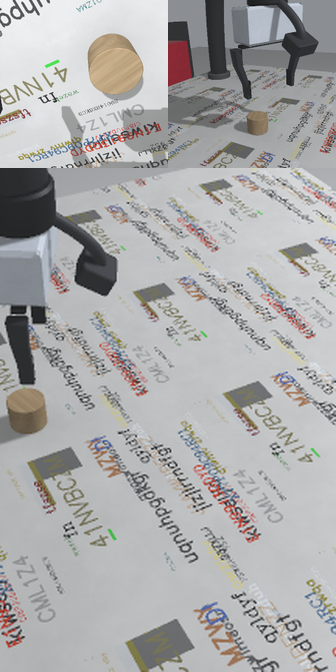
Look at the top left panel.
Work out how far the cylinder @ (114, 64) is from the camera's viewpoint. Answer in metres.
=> 0.161 m
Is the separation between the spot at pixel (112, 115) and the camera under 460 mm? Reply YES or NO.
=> YES
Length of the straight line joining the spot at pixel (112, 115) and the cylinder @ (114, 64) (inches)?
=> 3.7 in
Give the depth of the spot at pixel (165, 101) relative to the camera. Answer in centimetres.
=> 22.8 cm
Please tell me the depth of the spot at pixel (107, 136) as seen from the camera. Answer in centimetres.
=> 25.8 cm
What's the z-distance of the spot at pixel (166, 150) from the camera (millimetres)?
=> 273 mm
